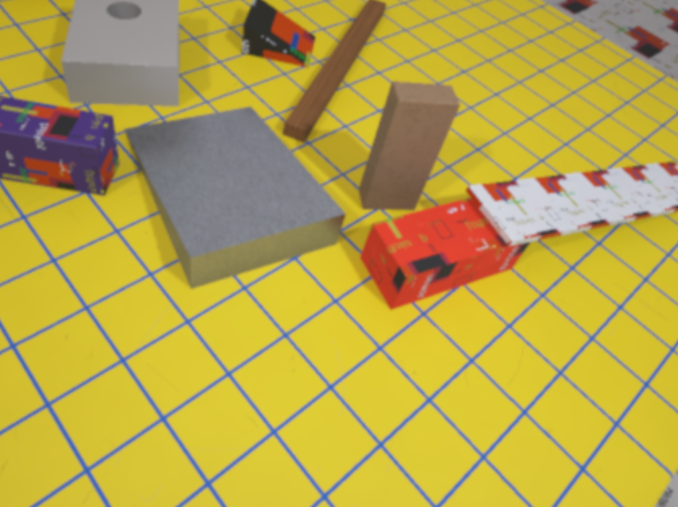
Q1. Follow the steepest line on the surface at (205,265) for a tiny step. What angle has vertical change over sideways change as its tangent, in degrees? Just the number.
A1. 90

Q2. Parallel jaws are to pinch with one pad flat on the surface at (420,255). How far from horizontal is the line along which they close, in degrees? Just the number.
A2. 90

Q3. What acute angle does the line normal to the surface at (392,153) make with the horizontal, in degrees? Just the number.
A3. 0

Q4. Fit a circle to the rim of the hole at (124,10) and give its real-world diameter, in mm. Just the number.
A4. 25

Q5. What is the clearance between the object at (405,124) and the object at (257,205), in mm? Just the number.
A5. 31

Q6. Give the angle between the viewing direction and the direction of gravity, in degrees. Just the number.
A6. 39

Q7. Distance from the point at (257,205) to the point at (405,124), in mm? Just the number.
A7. 99

